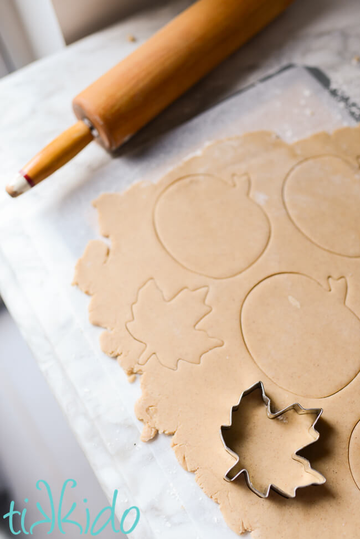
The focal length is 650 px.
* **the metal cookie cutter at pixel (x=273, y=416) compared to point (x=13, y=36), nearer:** metal cookie cutter at pixel (x=273, y=416)
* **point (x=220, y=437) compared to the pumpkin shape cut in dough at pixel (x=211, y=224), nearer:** point (x=220, y=437)
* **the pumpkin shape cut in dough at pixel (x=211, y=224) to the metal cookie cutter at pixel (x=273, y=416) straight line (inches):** 5.7
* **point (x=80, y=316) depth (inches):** 17.8
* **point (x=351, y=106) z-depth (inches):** 20.4
